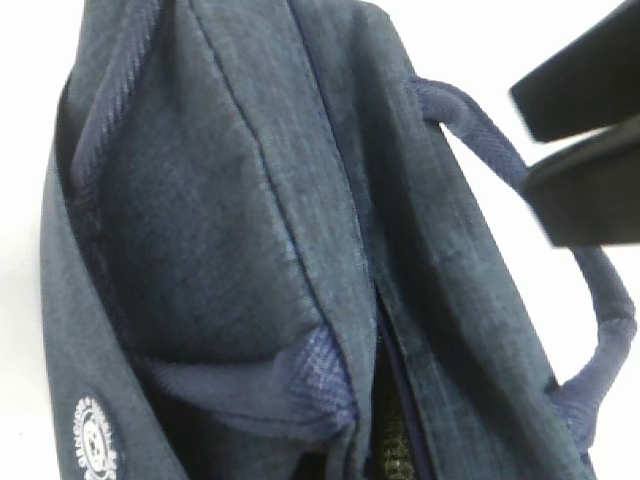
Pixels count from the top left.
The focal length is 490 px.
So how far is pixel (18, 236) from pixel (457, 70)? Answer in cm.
I'd say 25.3cm.
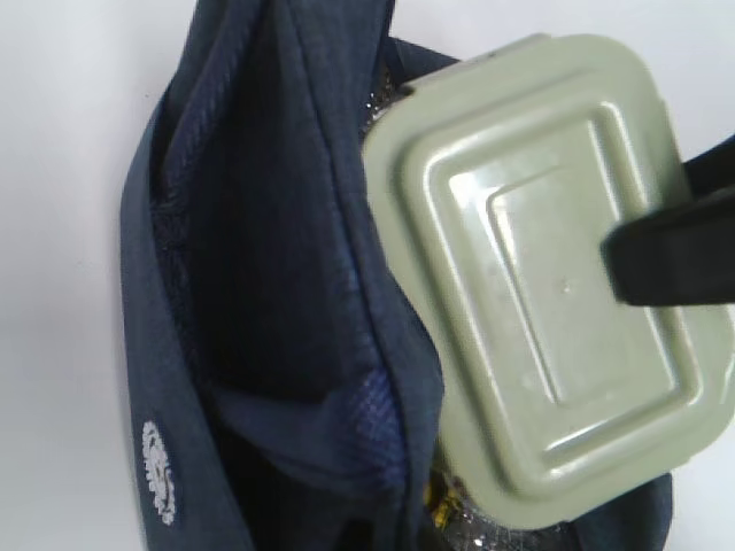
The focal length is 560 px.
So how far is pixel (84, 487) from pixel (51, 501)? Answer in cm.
I'd say 1.2cm.
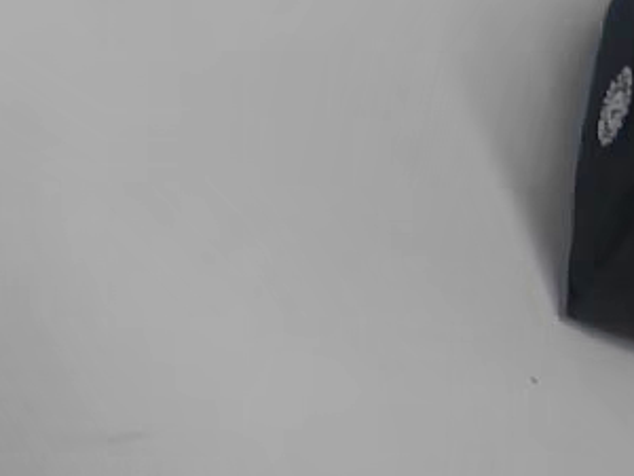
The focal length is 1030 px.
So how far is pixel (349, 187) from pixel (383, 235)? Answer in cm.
I'd say 2.4cm.
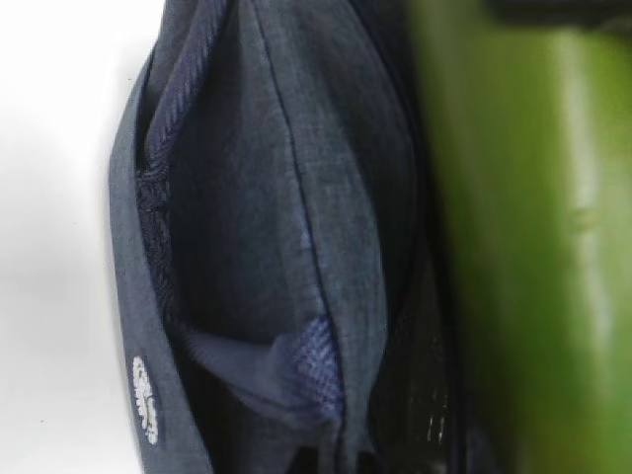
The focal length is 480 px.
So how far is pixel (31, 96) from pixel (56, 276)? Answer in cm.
I'd say 8.9cm.
